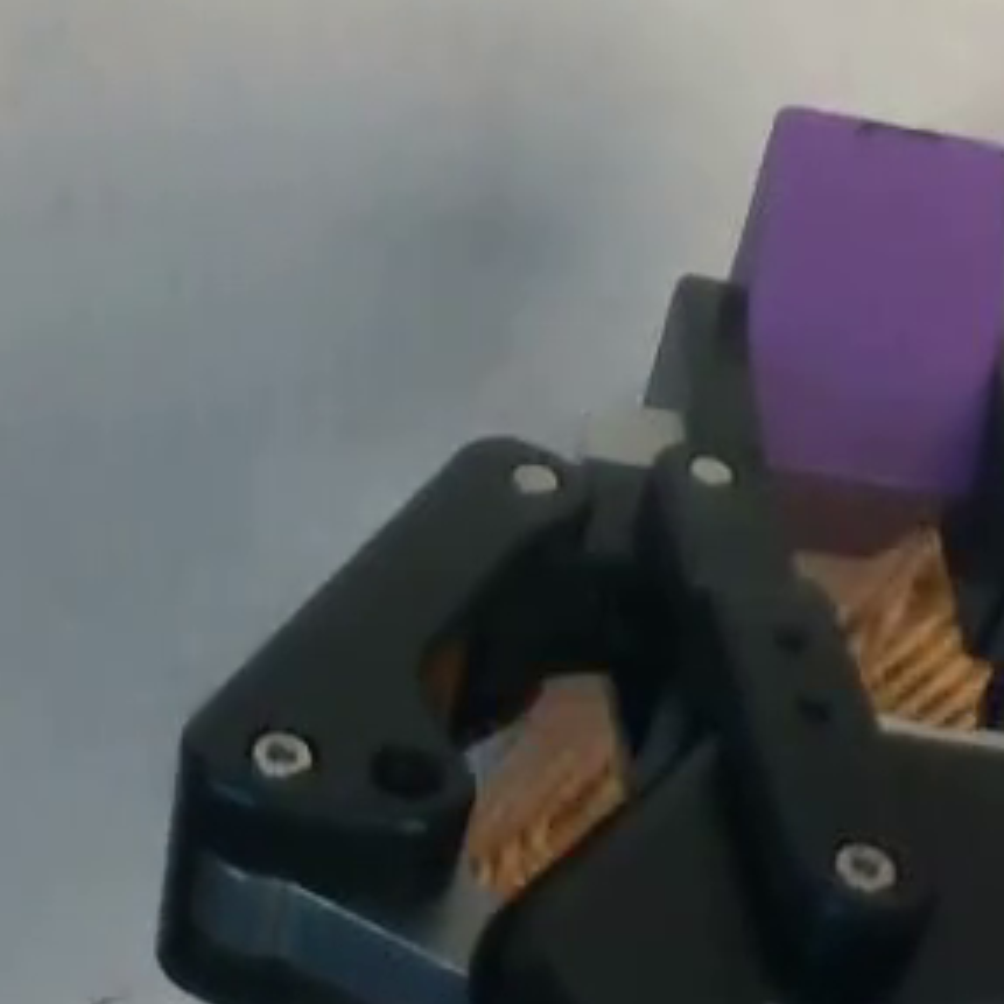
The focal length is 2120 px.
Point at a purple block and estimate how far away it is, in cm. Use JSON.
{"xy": [869, 323], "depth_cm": 22.1}
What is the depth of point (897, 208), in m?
0.223
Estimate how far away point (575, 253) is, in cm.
34.6
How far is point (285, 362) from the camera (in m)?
0.358
